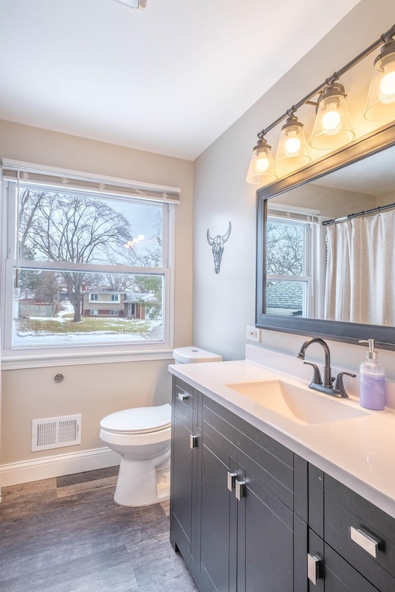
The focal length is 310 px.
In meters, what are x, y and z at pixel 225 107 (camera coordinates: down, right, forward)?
(-1.14, 0.17, 1.91)

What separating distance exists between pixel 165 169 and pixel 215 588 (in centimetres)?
254

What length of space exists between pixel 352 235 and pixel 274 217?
1.64 ft

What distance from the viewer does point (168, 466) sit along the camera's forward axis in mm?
2093

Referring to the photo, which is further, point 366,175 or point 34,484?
point 34,484

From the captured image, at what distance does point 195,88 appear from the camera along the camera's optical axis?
5.71 feet

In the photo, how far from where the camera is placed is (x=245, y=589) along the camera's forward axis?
973 mm

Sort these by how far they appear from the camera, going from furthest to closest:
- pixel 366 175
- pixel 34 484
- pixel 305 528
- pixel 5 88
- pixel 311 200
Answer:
pixel 34 484, pixel 5 88, pixel 311 200, pixel 366 175, pixel 305 528

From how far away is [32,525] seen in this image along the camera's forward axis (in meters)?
1.71

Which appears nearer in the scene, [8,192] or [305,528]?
[305,528]

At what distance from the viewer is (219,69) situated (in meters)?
1.59

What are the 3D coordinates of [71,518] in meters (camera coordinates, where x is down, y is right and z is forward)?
(1.26, -0.72, 1.77)

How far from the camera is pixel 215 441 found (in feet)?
3.84

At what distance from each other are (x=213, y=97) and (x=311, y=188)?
2.87 feet

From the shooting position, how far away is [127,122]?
2095 millimetres

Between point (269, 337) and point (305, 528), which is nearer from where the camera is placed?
point (305, 528)

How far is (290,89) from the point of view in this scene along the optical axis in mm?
1555

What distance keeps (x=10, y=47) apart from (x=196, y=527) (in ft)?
7.58

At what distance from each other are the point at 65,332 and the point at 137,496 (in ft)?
3.88

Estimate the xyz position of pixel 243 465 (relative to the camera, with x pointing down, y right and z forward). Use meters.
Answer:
(0.53, 0.15, 0.99)

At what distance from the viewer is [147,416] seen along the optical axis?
1.99 m

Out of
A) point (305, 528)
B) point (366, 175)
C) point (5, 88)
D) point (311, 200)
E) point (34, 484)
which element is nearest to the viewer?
point (305, 528)

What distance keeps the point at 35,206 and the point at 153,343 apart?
133 cm
